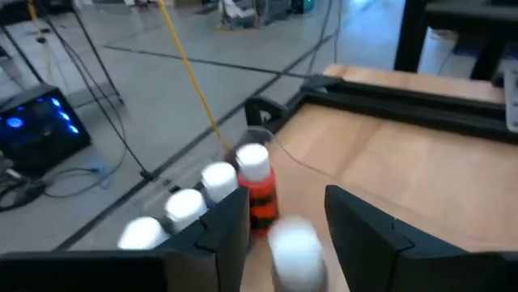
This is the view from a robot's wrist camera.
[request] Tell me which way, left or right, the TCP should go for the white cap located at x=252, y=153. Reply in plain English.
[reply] The lateral correction needed for the white cap located at x=252, y=153 is to the left.
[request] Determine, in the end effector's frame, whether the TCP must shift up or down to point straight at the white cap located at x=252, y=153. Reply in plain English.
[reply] In the gripper's own frame, the vertical direction toward the white cap located at x=252, y=153 is down.
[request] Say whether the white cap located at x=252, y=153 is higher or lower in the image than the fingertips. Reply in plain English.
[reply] In the image, the white cap located at x=252, y=153 appears higher than the fingertips.
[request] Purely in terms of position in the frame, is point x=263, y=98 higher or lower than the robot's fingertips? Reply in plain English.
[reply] In the frame, point x=263, y=98 appears higher than the robot's fingertips.
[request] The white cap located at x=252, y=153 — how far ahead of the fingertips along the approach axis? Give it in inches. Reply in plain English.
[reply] Depth-wise, along the approach, the white cap located at x=252, y=153 lies in front of the fingers by 3.9 in.
